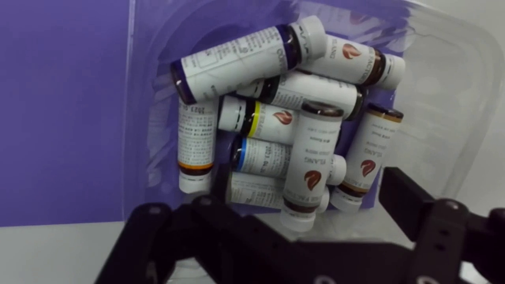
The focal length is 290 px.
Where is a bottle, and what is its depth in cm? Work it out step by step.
Location: (258, 56)
Edge pixels: (175, 85), (325, 33)
Size in the image = √((325 - 175)² + (85 - 33)²) = 159 px
True size ≈ 7.9 cm
Depth = focal length · true size / size in the image = 290 · 7.9 / 159 = 14.4 cm
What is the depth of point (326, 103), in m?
0.17
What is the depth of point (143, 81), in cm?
18.3
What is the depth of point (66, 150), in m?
0.19
